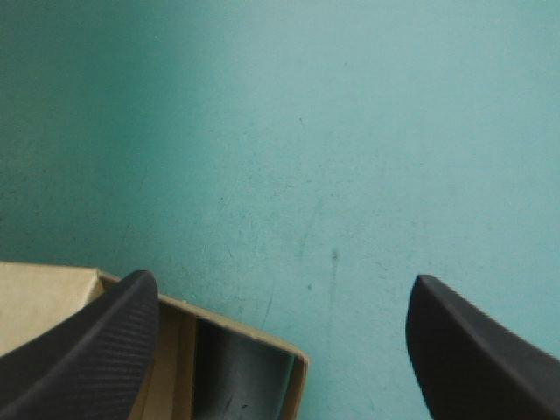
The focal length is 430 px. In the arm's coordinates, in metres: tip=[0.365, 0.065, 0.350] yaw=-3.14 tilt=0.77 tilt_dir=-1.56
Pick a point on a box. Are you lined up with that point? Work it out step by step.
Box: pixel (216, 367)
Spot straight below the gripper: (278, 352)
Gap right in the picture ≈ -0.051 m
Gap up in the picture ≈ -0.013 m
Picture right, in the arm's axes = (cos(yaw), sin(yaw)) = (cos(-3.14), sin(-3.14)) = (-1.000, -0.002)
Picture up, in the arm's axes = (-sin(yaw), cos(yaw)) = (0.002, -1.000)
Move = gap right × picture right + gap up × picture up = -0.051 × (-1.000, -0.002) + (-0.013) × (0.002, -1.000) = (0.051, 0.013) m
Target = tip + move = (0.365, 0.065) + (0.051, 0.013) = (0.416, 0.078) m
Distance to move = √(0.051² + 0.013²) = 0.053 m
Lined up (within 0.02 m)? 0.053 ≥ 0.02, so no
